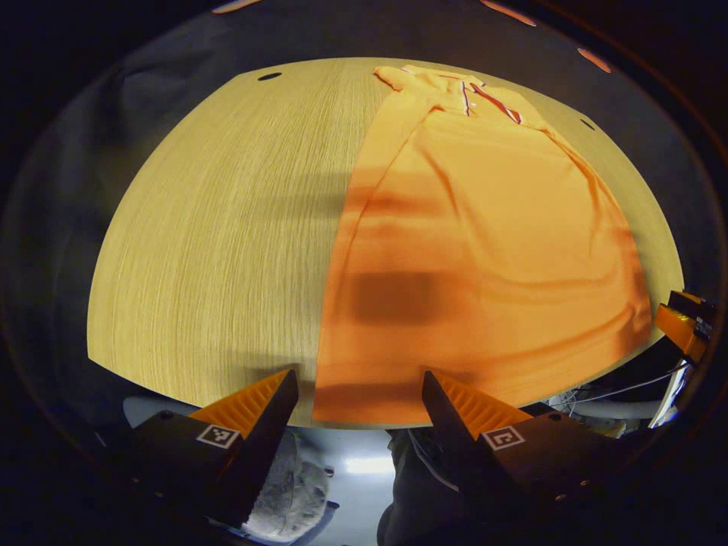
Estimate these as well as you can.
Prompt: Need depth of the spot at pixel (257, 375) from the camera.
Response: 0.151 m

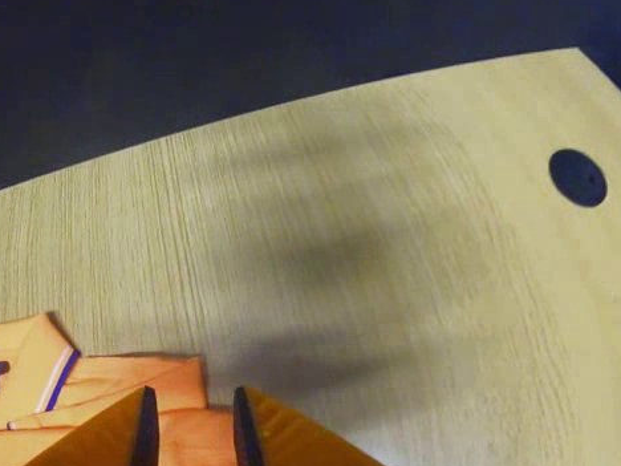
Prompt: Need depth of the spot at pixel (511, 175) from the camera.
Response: 0.299 m

